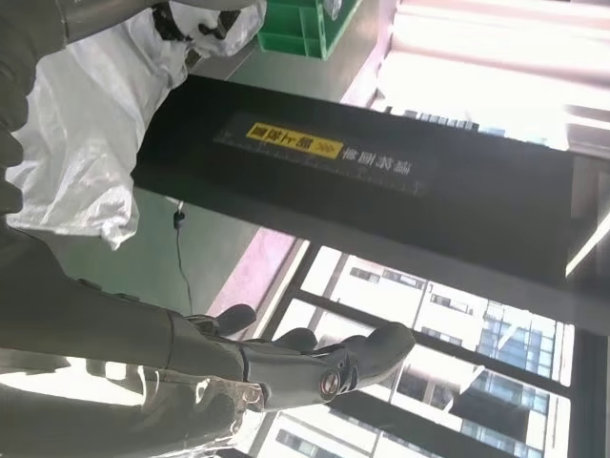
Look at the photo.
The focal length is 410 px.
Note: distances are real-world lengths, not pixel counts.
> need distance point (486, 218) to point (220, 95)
26.1cm
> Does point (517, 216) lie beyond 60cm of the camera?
no
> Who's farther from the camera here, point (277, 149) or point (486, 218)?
point (277, 149)
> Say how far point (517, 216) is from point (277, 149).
18.2cm
